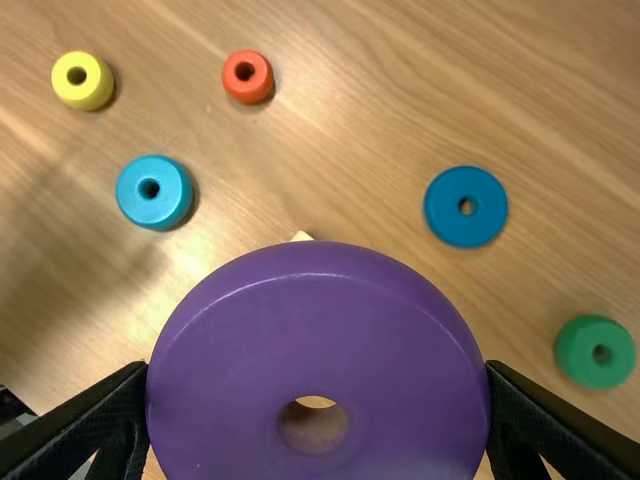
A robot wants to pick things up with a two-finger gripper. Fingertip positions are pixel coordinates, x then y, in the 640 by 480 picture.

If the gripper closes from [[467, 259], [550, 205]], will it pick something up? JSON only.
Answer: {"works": false, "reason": "slips"}

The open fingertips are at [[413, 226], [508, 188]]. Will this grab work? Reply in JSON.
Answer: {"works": true}

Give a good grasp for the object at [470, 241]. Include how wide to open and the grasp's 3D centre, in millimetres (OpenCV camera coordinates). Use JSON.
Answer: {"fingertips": [[439, 160], [482, 257]], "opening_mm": 89, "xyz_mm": [124, -28, 325]}

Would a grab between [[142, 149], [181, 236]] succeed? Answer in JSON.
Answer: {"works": true}

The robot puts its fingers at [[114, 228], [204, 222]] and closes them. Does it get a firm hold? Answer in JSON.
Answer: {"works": false, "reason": "slips"}

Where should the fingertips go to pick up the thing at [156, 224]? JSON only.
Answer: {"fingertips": [[139, 238], [179, 149]]}

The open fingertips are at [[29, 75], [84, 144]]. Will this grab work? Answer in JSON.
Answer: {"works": false, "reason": "misses"}

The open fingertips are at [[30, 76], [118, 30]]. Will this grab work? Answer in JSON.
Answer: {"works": false, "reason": "slips"}

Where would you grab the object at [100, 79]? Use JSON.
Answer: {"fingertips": [[64, 116], [114, 55]]}

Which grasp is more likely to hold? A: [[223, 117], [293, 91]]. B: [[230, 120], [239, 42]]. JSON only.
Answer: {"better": "B", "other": "slips"}

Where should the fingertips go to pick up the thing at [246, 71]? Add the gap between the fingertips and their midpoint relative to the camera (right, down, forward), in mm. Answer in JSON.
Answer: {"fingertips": [[215, 95], [284, 68]], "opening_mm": 64, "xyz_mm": [-55, -139, 337]}

